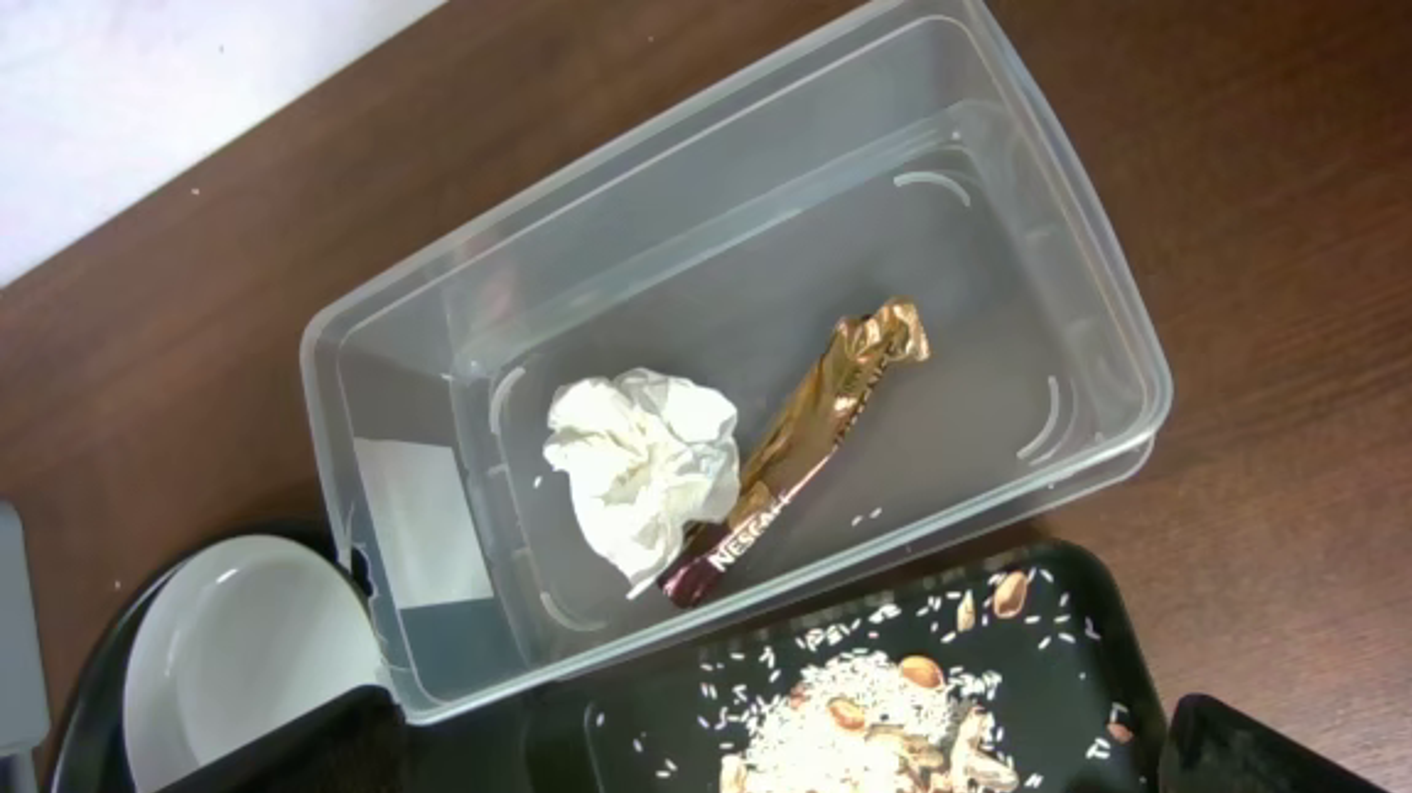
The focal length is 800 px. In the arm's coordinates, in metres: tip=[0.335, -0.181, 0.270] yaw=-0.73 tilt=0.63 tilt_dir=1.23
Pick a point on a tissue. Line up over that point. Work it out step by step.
Tissue: at (639, 467)
Going straight down, the gripper lands at: (944, 605)
Offset right in the picture: about -0.128 m
Offset up in the picture: about 0.060 m
Picture right, in the arm's axes = (cos(yaw), sin(yaw)) = (cos(-0.73), sin(-0.73)) = (0.745, -0.667)
Picture up, in the arm's axes = (-sin(yaw), cos(yaw)) = (0.667, 0.745)
Move = offset right * picture right + offset up * picture up = -0.128 * (0.745, -0.667) + 0.060 * (0.667, 0.745) = (-0.055, 0.130) m
New position = tip + move = (0.335, -0.181) + (-0.055, 0.130) = (0.280, -0.051) m
Length of the move = sqrt((-0.055)^2 + 0.130^2) = 0.141 m
Lined up to begin with (within 0.02 m)? 0.141 >= 0.02, so no
